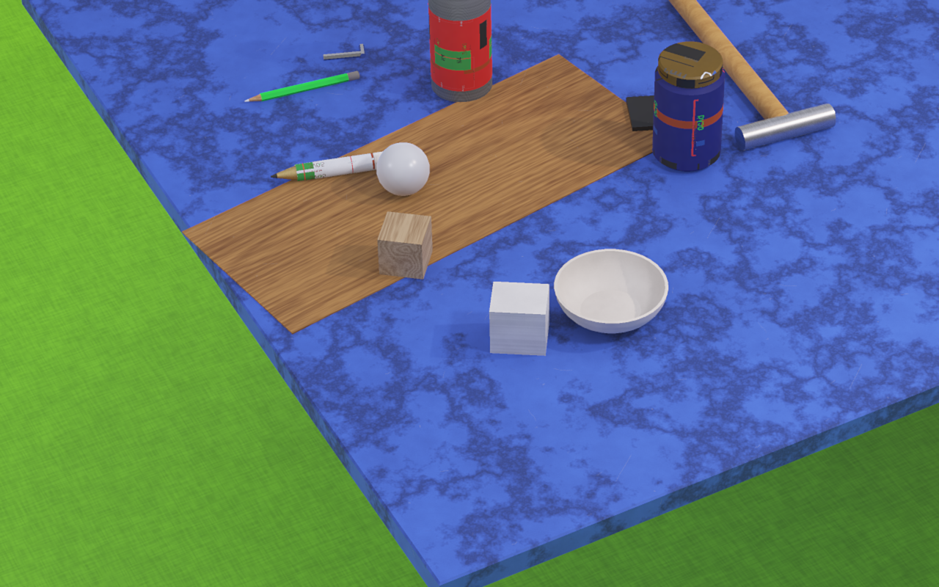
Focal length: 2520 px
Q1. Check whether the distance from the camera to the pencil near (x=305, y=86) is below 12 feet. (yes/no)
A1. yes

Q2. What's the z-distance of the ball near (x=403, y=169) from the camera?
A2. 8.7 feet

Q3. Distance between the jar near (x=688, y=106) and the block near (x=519, y=318) please
A3. 1.1 feet

Q4. distance camera the block near (x=519, y=318)
A4. 8.1 feet

Q5. The point at (x=472, y=15) closer than 20 feet to the lens? (yes/no)
A5. yes

Q6. Which of these two is further from the camera: the point at (x=268, y=524), the jar near (x=688, y=106)?
A6. the point at (x=268, y=524)

